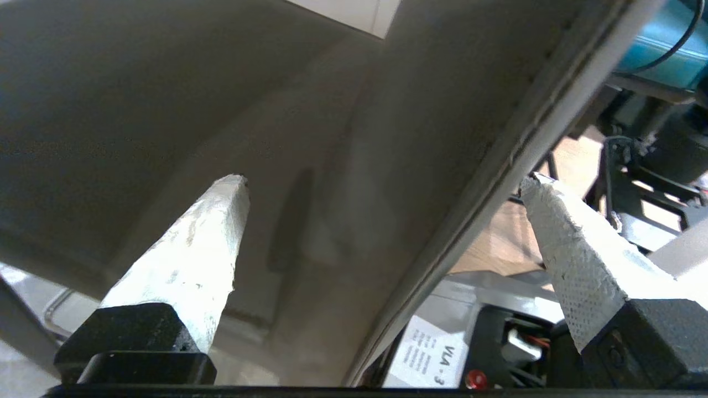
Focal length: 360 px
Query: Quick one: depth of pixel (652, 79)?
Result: Approx. 59.3 cm
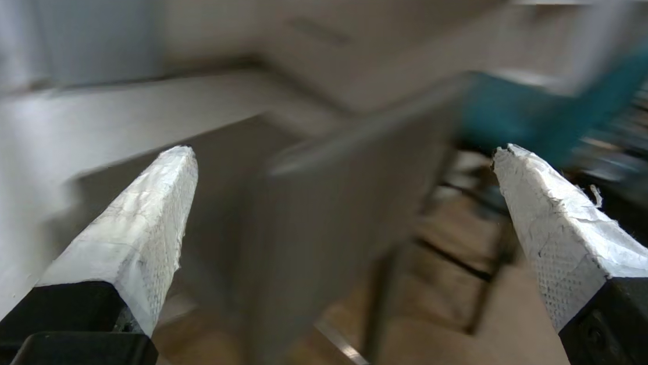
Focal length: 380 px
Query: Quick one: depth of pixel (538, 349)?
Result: Approx. 110.1 cm
